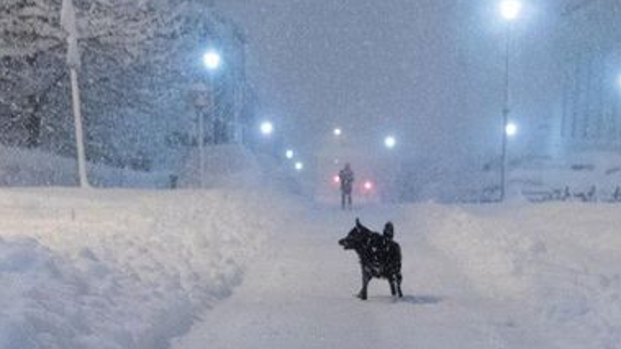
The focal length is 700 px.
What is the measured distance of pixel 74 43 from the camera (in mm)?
16821

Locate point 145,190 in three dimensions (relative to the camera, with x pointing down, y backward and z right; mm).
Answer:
(498, -20426, -4623)

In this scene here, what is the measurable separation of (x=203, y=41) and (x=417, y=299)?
44.2m

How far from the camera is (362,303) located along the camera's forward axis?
8.49 m

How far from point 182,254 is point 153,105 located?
25.8 metres

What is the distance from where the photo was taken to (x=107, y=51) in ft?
85.5

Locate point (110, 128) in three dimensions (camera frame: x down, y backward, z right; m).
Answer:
(-2.07, -34.06, -9.20)

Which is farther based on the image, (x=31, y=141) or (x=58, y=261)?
(x=31, y=141)

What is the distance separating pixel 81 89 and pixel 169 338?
25191 mm

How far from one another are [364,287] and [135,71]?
25994 mm

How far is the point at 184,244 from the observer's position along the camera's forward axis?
1088 centimetres

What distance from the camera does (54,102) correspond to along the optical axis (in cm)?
3050

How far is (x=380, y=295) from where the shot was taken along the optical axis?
9.04 meters

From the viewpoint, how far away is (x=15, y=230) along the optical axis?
36.4ft

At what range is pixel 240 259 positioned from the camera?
11580 mm

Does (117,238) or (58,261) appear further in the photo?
(117,238)

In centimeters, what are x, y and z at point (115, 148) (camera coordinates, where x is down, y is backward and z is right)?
(-119, -3512, -928)

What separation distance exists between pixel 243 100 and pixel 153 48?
45.3m

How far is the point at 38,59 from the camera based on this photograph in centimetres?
2735

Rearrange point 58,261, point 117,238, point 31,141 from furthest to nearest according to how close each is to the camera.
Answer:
point 31,141 → point 117,238 → point 58,261

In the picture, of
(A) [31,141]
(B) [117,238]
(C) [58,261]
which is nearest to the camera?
(C) [58,261]

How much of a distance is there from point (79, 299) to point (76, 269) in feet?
3.10
